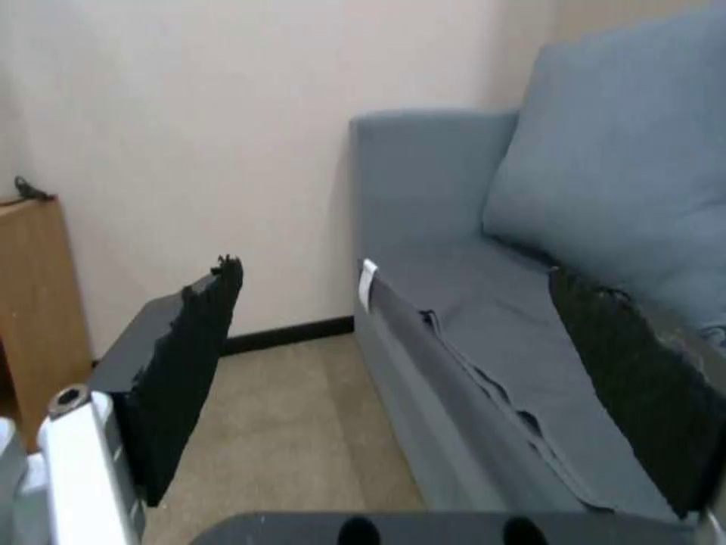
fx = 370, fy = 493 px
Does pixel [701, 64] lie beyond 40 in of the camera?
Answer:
no
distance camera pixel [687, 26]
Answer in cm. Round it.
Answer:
about 70 cm
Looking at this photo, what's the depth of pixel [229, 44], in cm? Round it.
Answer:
about 105 cm
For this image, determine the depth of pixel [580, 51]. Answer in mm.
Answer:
about 936 mm
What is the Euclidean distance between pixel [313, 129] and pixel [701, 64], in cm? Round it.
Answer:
about 92 cm
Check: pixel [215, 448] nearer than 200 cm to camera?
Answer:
yes
